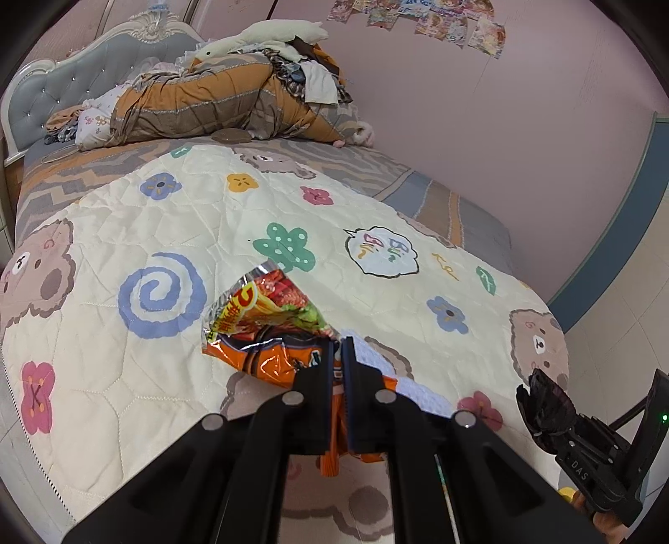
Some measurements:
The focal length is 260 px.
Operator: Locate a pink wall with one point.
Robot: (502,126)
Operator: Camera distance of the bag seen at (542,398)? No need to be exact. Reply in plain English.
Robot: It's 15 centimeters away.
Operator: Locate the cream quilt and estimate the distance from the camera (cm).
Robot: (167,234), 29 centimeters
Operator: What distance is the orange snack wrapper from the camera at? No need to be exact. Reply in plain English.
Robot: Depth: 12 centimeters.
Operator: Given the spot at pixel (486,386) and the spot at pixel (431,111), return the one farther from the camera. Reply in plain English.
Robot: The spot at pixel (431,111) is farther.
